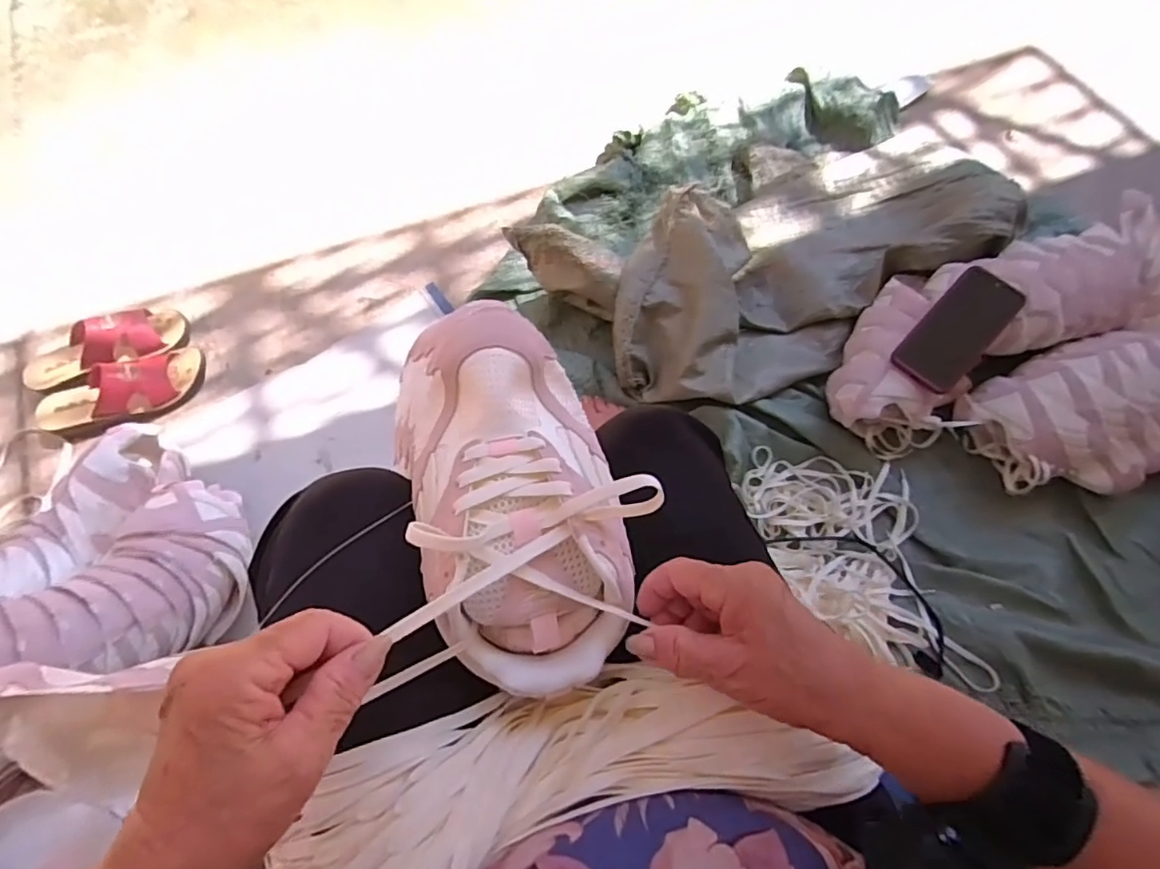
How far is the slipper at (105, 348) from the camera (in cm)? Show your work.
Edge pixels: (22, 373), (186, 318)
Actual size parallel to the image plane: about 25.9 cm
Size in the image = sqrt((186 - 22)^2 + (373 - 318)^2) = 173 px
Focal length: about 580 px
Depth = focal length * actual size / size in the image = 580 * 25.9 / 173 = 86.8 cm
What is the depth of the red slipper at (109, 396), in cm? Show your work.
Edge pixels: (34, 414), (204, 371)
Actual size parallel to the image plane: about 25.5 cm
Size in the image = sqrt((204 - 34)^2 + (414 - 371)^2) = 175 px
Depth = focal length * actual size / size in the image = 580 * 25.5 / 175 = 84.5 cm
